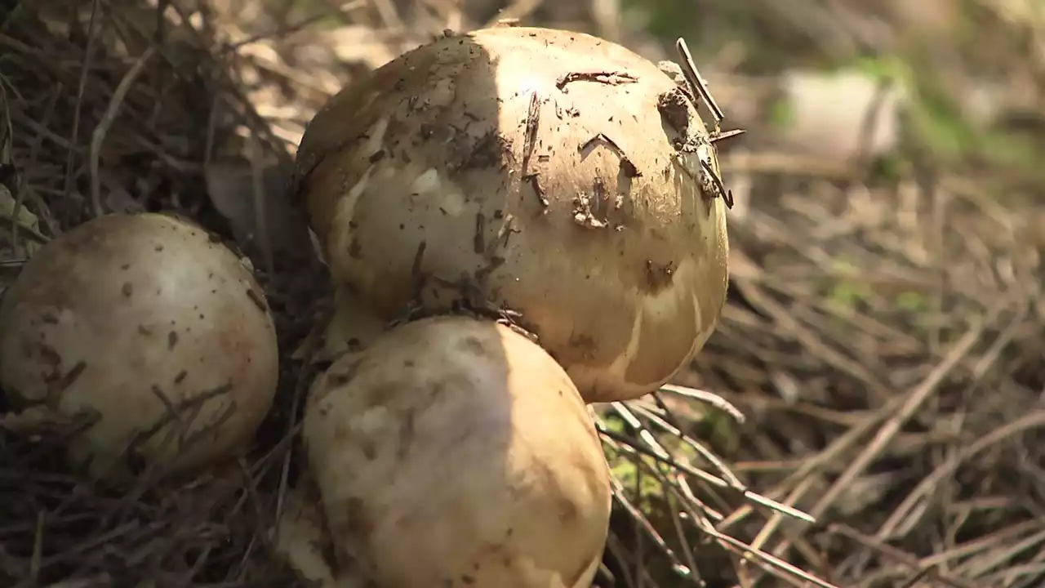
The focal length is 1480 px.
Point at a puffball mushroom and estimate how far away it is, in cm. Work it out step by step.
Location: (529, 197)
Opposite edges: (316, 115), (727, 275)
Span in the image = √((727 - 316)² + (275 - 115)²) = 441 px
Real span ≈ 8.0 cm
Distance from the camera = focal length · real span / span in the image = 1480 · 8.0 / 441 = 26.8 cm
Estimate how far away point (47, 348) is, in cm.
24.7
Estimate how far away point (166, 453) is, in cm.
25.3
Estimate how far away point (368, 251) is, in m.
0.267
